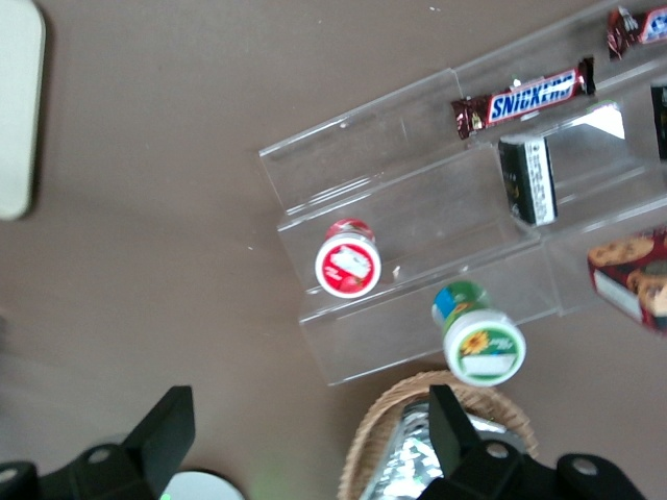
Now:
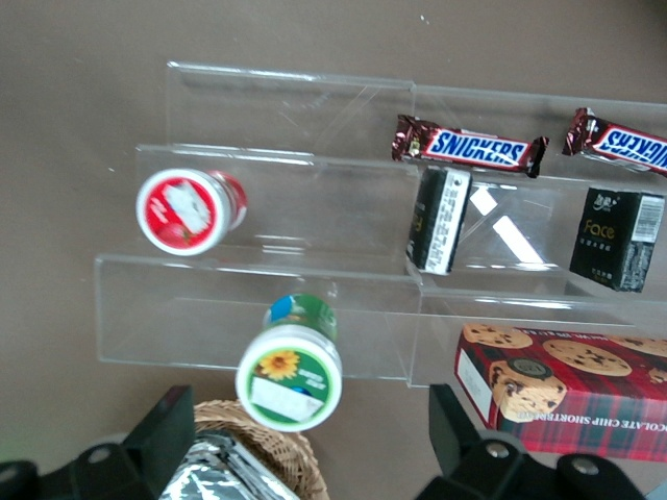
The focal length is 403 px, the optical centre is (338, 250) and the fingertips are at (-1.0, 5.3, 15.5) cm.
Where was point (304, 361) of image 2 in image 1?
[491, 334]
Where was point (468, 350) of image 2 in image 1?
[602, 273]
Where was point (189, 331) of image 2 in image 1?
[381, 343]
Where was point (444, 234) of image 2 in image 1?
[541, 192]
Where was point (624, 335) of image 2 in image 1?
out of view
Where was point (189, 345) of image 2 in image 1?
[384, 352]
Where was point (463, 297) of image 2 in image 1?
[578, 231]
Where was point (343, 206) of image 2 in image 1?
[444, 200]
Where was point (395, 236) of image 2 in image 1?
[493, 199]
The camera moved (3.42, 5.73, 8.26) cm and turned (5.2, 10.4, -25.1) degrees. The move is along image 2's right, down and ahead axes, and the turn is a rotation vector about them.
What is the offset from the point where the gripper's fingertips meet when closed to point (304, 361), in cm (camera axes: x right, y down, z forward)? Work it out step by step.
Same point in image 1: (491, 334)
Lens distortion: small
Without the rotation = (491, 334) rotated by (-5.2, -10.4, 25.1) degrees = (361, 409)
Shift in x = 361 - 304 = 57 px
Pixels from centre = 361 - 338 = 23 px
Depth = (focal length × move right - pixels from centre × move ahead) / shift = (403 × 3.42 - 23 × 8.26) / 57 = (1378.26 - 189.98) / 57 = 1188.28 / 57 = 20.8 cm
Right of the camera = (x - centre x) × depth / focal length = (304 - 338) × 20.8 / 403 = -1.8 cm
Down from the camera = (y - centre y) × depth / focal length = (361 - 250) × 20.8 / 403 = 5.7 cm
From the fingertips = (right, down, depth) - fingertips = (-1.8, 5.7, 20.8) - (-1.0, 5.3, 15.5) = (-0.8, 0.4, 5.3) cm
Would closing now pinch that exact spot? no
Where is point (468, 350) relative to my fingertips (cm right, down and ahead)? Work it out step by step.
Same point in image 1: (602, 273)
Lens distortion: small
Without the rotation = (602, 273) rotated by (-5.2, -10.4, 25.1) degrees = (475, 393)
Shift in y = 393 - 350 = 43 px
Pixels from centre = 393 - 250 = 143 px
Depth = (focal length × move down - pixels from centre × move ahead) / shift = (403 × 5.73 - 143 × 8.26) / 43 = (2309.19 - 1181.18) / 43 = 1128.01 / 43 = 26.2 cm
Right of the camera = (x - centre x) × depth / focal length = (468 - 338) × 26.2 / 403 = 8.5 cm
Down from the camera = (y - centre y) × depth / focal length = (350 - 250) × 26.2 / 403 = 6.5 cm
From the fingertips = (right, down, depth) - fingertips = (8.5, 6.5, 26.2) - (-1.0, 5.3, 15.5) = (9.5, 1.2, 10.7) cm
Would closing now pinch that exact spot? no
